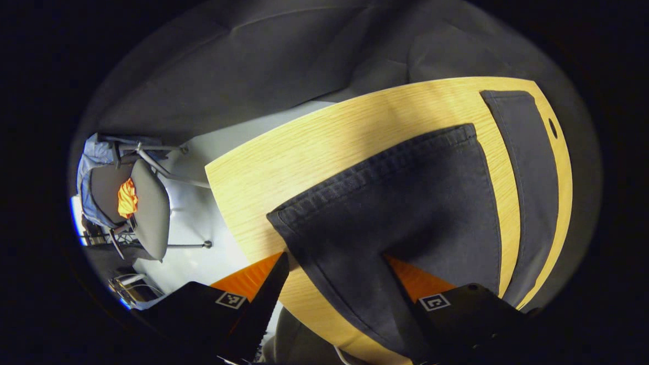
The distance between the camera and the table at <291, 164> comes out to 14 cm.
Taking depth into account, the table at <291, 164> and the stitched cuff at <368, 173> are 6 cm apart.
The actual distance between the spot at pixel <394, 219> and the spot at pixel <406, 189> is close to 3 cm.
